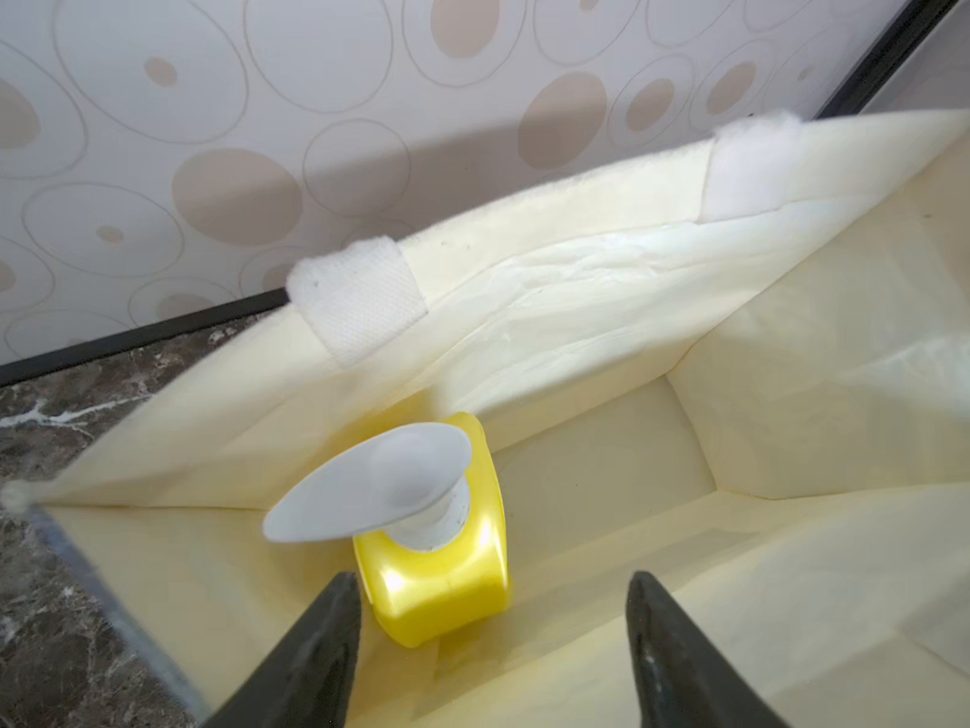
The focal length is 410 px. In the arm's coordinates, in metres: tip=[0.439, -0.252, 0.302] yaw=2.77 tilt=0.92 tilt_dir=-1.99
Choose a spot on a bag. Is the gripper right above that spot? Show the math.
Bag: at (750, 335)
Going straight down, the gripper lands at: (482, 583)
Offset right in the picture ≈ 0.194 m
Offset up in the picture ≈ 0.146 m
Picture right, in the arm's axes = (cos(yaw), sin(yaw)) = (cos(2.77), sin(2.77)) = (-0.932, 0.363)
Picture up, in the arm's axes = (-sin(yaw), cos(yaw)) = (-0.363, -0.932)
Move = offset right × picture right + offset up × picture up = 0.194 × (-0.932, 0.363) + 0.146 × (-0.363, -0.932) = (-0.234, -0.066) m
Target = tip + move = (0.439, -0.252) + (-0.234, -0.066) = (0.205, -0.318) m
Length of the move = √((-0.234)² + (-0.066)²) = 0.243 m
Lined up (within 0.02 m)? 0.243 ≥ 0.02, so no
